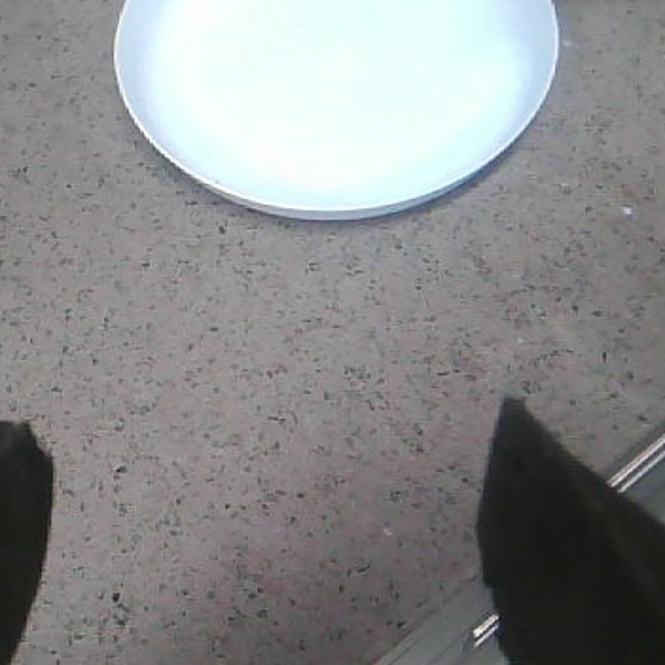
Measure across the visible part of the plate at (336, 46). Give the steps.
Physical span ≈ 18.2 cm
Edges: (116, 74), (555, 30)
Span in the image = √((555 - 116)² + (74 - 30)²) = 441 px
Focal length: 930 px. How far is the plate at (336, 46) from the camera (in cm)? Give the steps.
Distance = focal length × physical span / span in the image = 930 × 18.2 / 441 = 38.4 cm
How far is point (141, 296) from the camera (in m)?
0.353
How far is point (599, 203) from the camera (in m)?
0.359
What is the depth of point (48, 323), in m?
0.350
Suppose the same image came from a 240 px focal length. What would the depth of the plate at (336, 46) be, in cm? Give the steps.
Distance = focal length × physical span / span in the image = 240 × 18.2 / 441 = 9.9 cm
